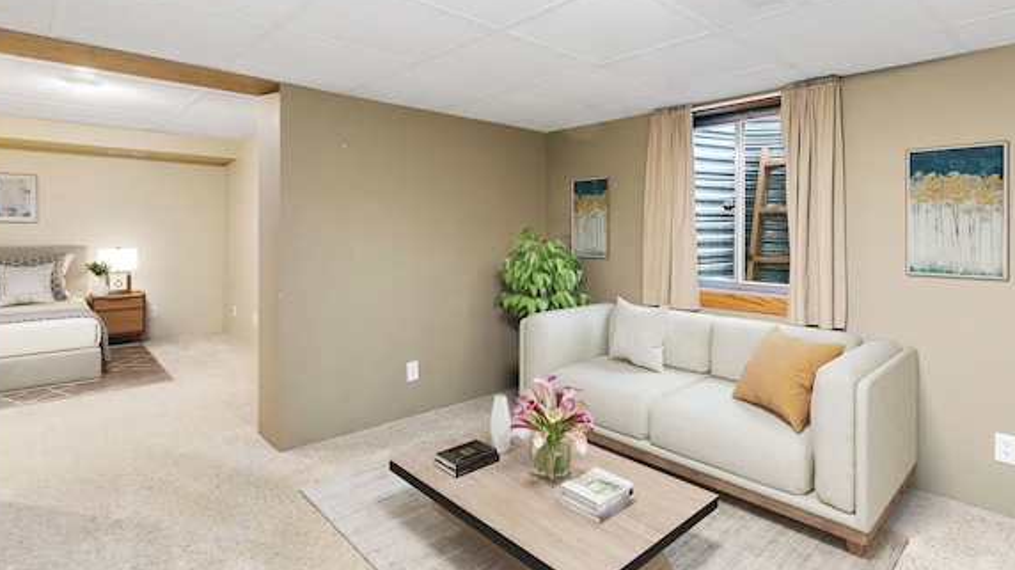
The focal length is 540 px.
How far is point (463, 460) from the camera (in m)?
2.373
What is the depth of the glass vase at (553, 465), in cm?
220.7
